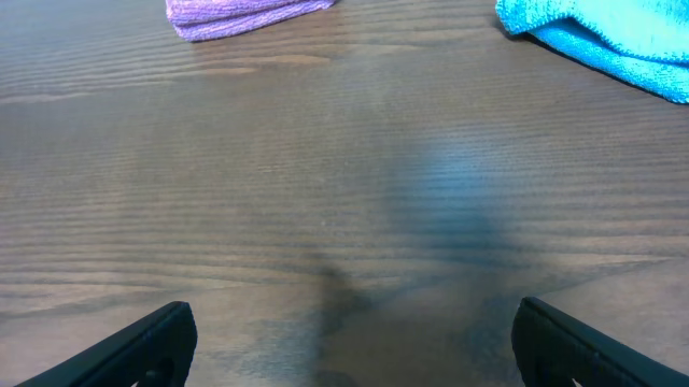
The arm's lateral step to align the jaws with the purple cloth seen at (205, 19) is 4.8 inches to the left.
The distance between the lens and the purple cloth is 11.8 inches.
